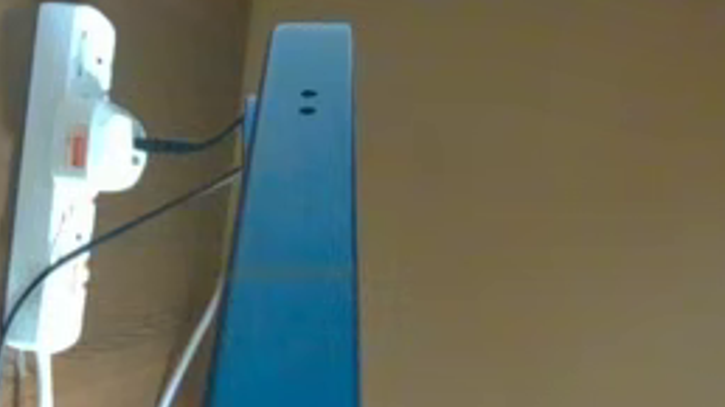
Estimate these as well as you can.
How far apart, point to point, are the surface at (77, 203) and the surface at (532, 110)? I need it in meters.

~0.483 m.

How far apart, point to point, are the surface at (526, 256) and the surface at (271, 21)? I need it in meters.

~0.349 m.

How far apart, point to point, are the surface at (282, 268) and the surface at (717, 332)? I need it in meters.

~0.818 m.

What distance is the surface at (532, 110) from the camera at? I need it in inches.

~35.0 in.

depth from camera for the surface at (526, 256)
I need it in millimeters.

~874 mm.

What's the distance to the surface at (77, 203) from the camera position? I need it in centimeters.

~54.8 cm.

